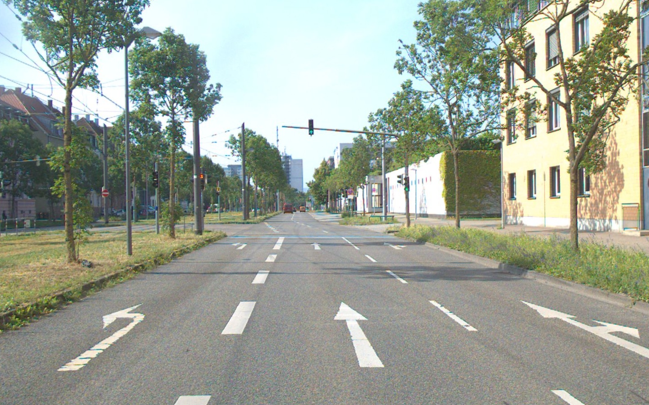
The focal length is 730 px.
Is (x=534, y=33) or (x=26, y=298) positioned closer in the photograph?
(x=26, y=298)

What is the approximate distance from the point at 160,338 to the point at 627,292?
7456 mm

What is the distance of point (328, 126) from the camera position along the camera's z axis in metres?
40.9

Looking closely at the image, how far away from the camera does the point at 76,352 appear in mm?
7658

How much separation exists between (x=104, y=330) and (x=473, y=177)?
189ft

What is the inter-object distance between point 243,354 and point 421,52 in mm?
25328

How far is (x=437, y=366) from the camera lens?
6.79m

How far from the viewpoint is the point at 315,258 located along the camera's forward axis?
68.7 feet

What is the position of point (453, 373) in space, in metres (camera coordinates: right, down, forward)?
(1.18, 1.48, 6.56)

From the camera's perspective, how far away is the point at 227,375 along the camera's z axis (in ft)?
21.3

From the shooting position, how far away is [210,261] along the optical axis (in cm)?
1984

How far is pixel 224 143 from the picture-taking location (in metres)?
73.9

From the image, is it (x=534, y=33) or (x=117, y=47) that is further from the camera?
(x=534, y=33)

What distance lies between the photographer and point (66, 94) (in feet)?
55.9

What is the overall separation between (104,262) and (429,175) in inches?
2279

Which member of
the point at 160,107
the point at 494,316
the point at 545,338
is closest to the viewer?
the point at 545,338

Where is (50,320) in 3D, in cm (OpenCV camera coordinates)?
(-359, 148, 977)

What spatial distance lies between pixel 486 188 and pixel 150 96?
40.7m

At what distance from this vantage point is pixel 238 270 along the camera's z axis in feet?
56.6

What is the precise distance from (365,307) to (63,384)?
208 inches

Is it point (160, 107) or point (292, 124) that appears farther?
point (292, 124)

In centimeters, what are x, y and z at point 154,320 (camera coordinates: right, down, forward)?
(-225, 149, 976)

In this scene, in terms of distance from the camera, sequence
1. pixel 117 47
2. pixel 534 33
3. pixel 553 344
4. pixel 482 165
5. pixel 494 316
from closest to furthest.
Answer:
pixel 553 344
pixel 494 316
pixel 117 47
pixel 534 33
pixel 482 165
